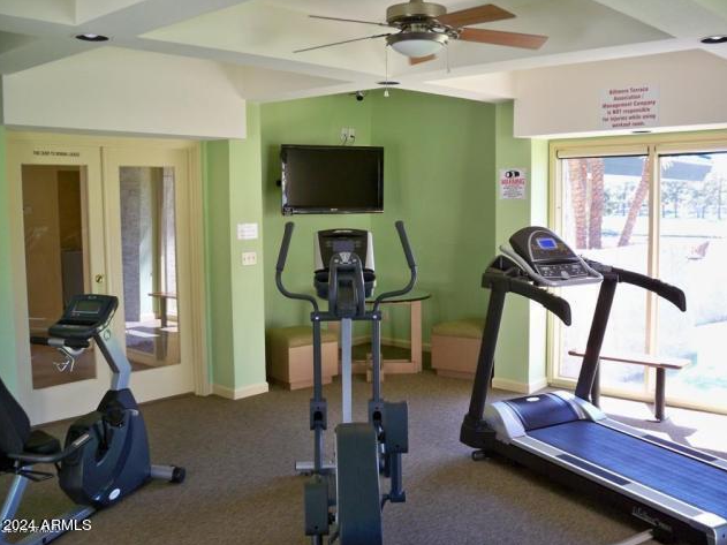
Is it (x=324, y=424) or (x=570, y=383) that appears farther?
(x=570, y=383)

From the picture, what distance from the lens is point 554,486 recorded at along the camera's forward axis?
4.56 metres

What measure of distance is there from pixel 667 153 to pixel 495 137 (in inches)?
55.5

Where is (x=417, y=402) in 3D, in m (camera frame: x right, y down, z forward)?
(0.44, 1.06, 6.28)

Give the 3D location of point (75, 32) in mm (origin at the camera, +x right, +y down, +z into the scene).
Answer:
(-1352, -1125, 3633)

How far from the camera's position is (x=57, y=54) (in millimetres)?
4208

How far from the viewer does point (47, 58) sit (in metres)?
4.31

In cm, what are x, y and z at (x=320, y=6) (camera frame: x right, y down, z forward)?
(-25, -156, 454)

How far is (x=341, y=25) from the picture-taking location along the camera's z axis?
484cm

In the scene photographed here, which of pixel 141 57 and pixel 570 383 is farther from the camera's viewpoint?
pixel 570 383

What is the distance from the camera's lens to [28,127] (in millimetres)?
5119

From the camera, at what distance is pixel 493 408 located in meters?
5.01

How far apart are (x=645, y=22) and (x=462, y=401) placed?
357 cm

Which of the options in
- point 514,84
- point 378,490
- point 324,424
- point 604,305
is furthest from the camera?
point 514,84

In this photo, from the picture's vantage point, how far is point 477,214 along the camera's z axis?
746 centimetres

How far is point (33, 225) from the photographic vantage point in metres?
5.61

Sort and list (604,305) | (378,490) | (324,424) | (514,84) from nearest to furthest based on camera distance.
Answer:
(378,490)
(324,424)
(604,305)
(514,84)

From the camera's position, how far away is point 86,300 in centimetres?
437

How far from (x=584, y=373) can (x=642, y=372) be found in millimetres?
1241

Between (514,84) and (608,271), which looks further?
(514,84)

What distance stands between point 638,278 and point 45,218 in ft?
13.7

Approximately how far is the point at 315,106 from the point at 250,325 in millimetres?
2367

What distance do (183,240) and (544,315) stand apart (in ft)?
10.2
